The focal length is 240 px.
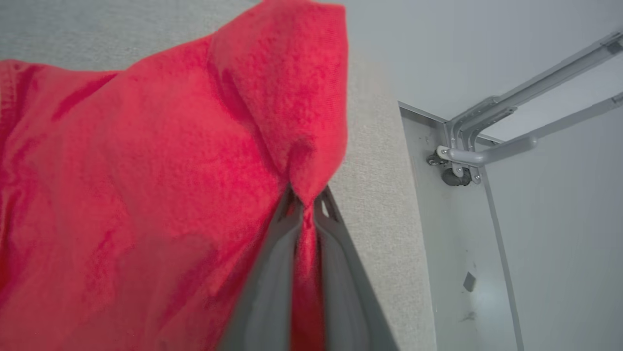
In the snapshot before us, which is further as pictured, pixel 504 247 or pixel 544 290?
pixel 504 247

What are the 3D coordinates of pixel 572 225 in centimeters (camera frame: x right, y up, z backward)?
(73.4, -14.9, -62.9)

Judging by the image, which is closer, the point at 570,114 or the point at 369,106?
the point at 369,106

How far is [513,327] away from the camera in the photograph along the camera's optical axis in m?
0.714

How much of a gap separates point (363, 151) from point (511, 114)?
0.810 metres

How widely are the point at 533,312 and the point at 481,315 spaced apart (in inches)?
6.34

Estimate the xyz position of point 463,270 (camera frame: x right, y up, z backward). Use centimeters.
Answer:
(46.9, -30.0, -71.6)

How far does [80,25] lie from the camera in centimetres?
18.1

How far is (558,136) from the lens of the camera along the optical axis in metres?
0.677

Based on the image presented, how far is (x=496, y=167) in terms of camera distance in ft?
2.693

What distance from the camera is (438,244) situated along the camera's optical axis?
0.720 meters

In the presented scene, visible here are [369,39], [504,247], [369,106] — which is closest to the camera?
[369,106]

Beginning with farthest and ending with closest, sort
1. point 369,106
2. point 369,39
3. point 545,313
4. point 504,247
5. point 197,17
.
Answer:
point 504,247 → point 545,313 → point 369,39 → point 369,106 → point 197,17

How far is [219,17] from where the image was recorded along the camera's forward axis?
0.801ft

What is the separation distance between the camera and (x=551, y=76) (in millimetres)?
640

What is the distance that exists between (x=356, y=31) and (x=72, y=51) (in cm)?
54.9

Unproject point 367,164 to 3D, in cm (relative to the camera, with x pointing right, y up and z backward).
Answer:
(5.9, 0.9, -24.8)

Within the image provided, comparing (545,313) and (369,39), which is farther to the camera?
(545,313)

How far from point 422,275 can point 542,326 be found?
0.781 m

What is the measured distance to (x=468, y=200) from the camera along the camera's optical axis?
0.824 meters

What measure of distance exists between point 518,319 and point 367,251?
87.8 cm

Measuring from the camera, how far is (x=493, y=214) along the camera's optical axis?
0.819 meters

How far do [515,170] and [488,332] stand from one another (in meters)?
0.515
